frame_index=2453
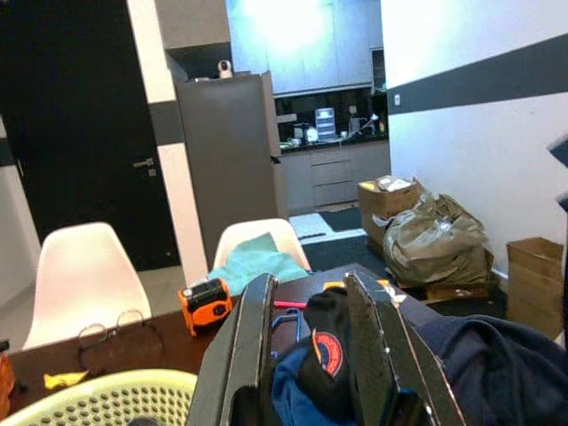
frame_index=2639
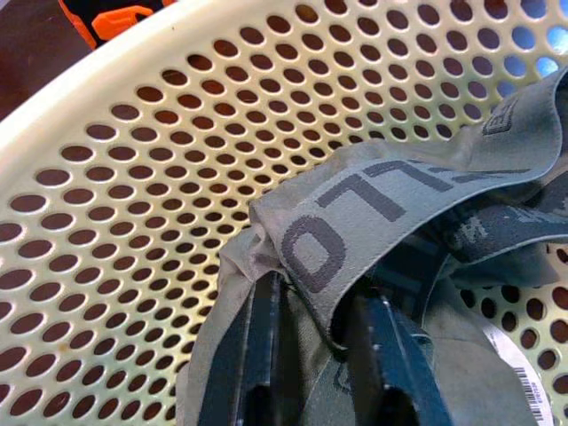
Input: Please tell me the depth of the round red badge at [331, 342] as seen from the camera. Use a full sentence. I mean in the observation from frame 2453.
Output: The round red badge at [331, 342] lies at roughly 361mm from the camera.
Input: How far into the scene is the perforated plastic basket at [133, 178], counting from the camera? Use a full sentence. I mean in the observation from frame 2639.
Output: As far as I can tell, the perforated plastic basket at [133, 178] is 154mm from the camera.
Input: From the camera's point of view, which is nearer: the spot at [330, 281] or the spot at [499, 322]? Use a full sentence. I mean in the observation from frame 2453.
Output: For the spot at [330, 281] versus the spot at [499, 322], closer to the camera is the spot at [499, 322].
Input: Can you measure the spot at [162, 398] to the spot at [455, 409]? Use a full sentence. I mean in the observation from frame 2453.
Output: The direct distance between the spot at [162, 398] and the spot at [455, 409] works out to 416mm.
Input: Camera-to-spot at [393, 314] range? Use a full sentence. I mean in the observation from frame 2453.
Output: Looking through the camera, the spot at [393, 314] is about 86mm away.
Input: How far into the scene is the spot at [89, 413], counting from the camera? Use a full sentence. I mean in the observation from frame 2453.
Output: The range from the camera to the spot at [89, 413] is 397mm.
